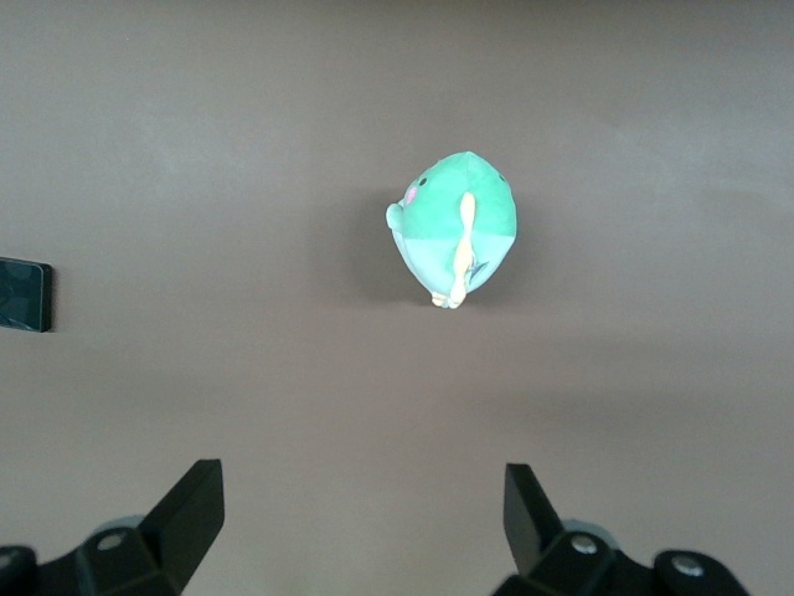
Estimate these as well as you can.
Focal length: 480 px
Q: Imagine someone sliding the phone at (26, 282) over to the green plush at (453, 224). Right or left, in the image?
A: right
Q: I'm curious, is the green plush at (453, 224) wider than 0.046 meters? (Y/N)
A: Y
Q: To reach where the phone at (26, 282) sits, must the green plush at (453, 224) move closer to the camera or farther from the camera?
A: farther
